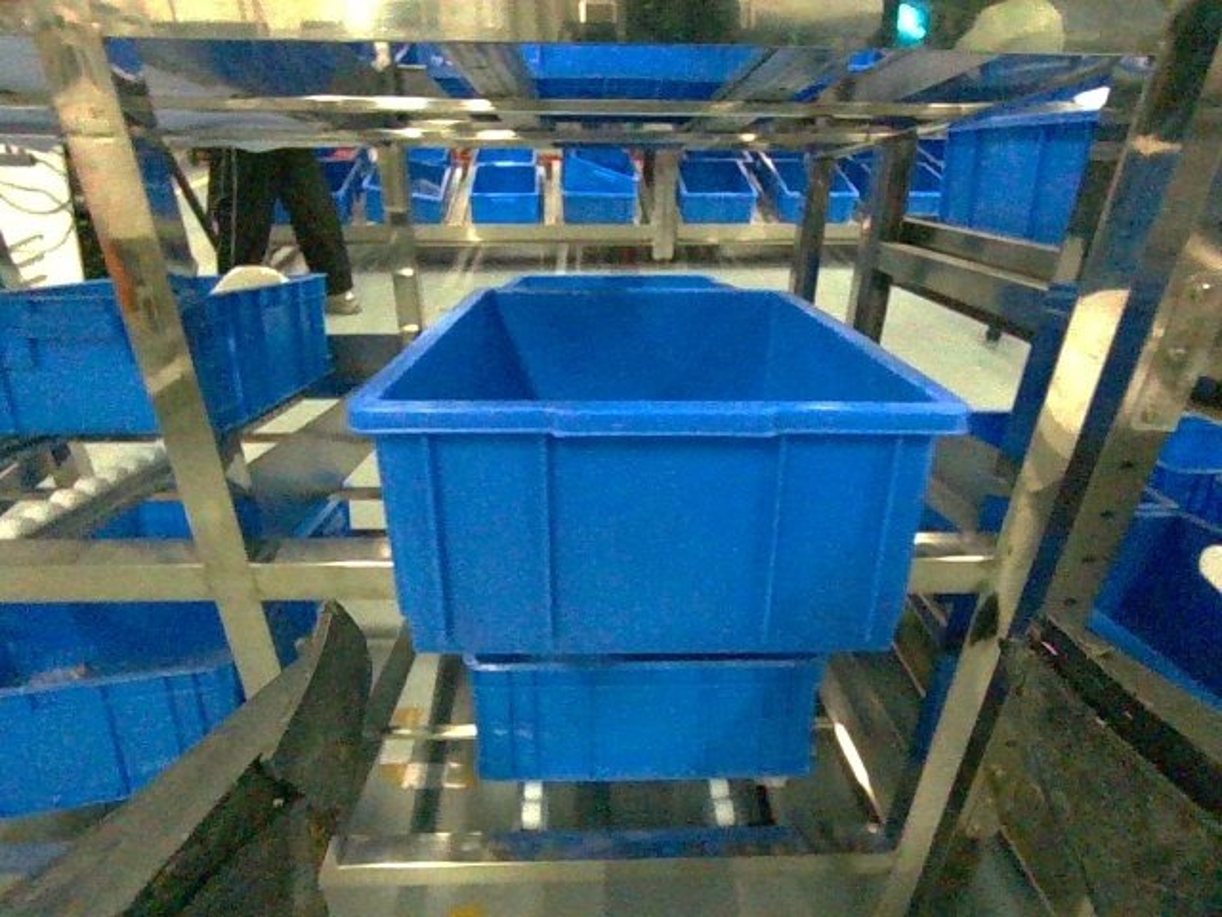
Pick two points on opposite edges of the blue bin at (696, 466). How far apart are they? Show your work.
True span ≈ 32.8 cm
Endpoints: (380, 466), (930, 466)
Apparent span = 930 - 380 = 550 px
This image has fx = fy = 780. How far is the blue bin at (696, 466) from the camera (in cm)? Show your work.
Distance from the camera = focal length * true span / apparent span = 780 * 32.8 / 550 = 46.5 cm
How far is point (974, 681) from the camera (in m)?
0.751
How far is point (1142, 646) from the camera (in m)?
1.019
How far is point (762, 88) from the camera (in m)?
0.657
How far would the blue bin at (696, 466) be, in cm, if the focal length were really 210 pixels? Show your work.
Distance from the camera = focal length * true span / apparent span = 210 * 32.8 / 550 = 12.5 cm
